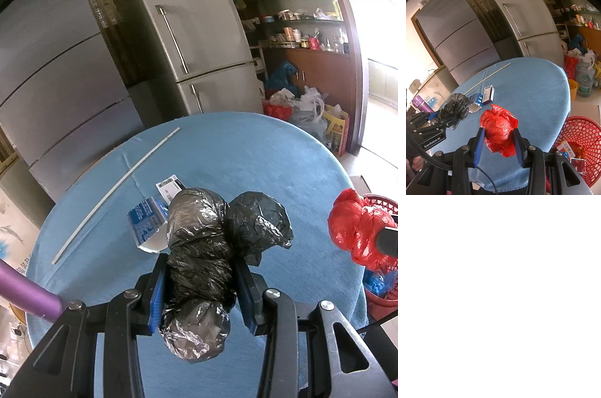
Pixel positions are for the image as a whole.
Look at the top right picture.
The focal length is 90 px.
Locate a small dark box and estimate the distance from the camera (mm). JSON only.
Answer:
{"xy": [488, 94], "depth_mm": 405}

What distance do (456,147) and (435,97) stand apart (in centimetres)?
122.7

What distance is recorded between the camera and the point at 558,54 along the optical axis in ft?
2.798

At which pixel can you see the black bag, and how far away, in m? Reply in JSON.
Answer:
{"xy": [457, 105], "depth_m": 0.188}

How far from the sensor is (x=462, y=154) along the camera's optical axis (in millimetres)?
61

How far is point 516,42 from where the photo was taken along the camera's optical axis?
887 mm

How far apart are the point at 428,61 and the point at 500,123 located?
6.763 feet

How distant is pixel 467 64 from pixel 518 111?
814mm

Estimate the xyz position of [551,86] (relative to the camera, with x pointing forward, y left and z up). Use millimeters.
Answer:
(306, -177, 42)

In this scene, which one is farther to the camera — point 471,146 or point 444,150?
point 444,150

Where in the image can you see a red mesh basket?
(589, 134)

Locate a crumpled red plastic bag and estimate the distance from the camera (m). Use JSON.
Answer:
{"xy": [499, 130], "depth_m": 0.110}

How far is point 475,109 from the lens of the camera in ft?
1.212

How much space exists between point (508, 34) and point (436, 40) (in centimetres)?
110.5

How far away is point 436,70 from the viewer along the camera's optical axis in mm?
954

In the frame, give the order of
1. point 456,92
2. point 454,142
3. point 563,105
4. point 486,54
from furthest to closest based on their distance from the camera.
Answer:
point 486,54 → point 456,92 → point 454,142 → point 563,105

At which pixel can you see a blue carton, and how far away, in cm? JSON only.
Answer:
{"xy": [477, 99], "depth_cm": 37.8}

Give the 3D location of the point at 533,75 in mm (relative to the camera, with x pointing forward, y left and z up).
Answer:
(412, -143, 106)

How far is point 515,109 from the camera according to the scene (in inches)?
11.58

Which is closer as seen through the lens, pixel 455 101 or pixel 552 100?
pixel 455 101

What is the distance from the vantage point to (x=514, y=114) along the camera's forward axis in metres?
0.280

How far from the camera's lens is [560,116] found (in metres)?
0.209
